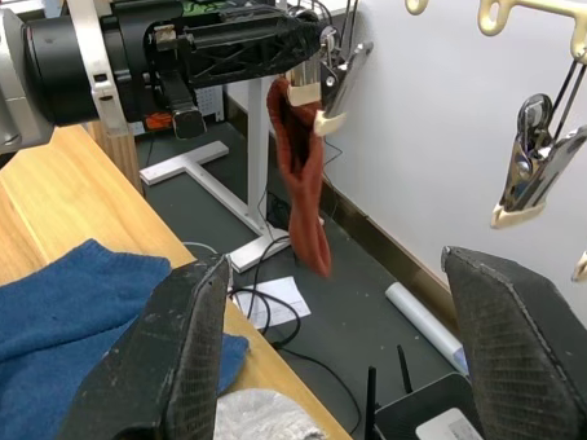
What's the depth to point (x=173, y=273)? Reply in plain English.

The camera sees point (x=173, y=273) at a depth of 8.9 cm.

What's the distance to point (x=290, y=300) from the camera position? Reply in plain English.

Point (x=290, y=300) has a depth from the camera of 114.0 cm.

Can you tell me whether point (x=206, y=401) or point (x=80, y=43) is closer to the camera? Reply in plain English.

Of point (x=80, y=43) and point (x=206, y=401), the one nearer the lens is point (x=206, y=401).

